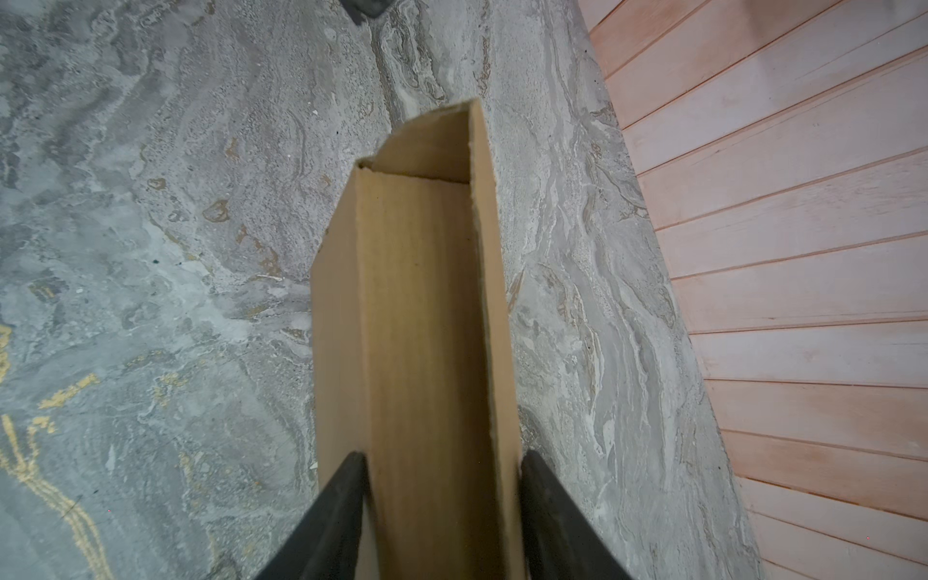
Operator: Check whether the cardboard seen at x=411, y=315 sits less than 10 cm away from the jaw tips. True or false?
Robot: True
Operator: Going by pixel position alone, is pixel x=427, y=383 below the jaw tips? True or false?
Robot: False
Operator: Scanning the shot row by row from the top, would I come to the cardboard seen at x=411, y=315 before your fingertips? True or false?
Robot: True
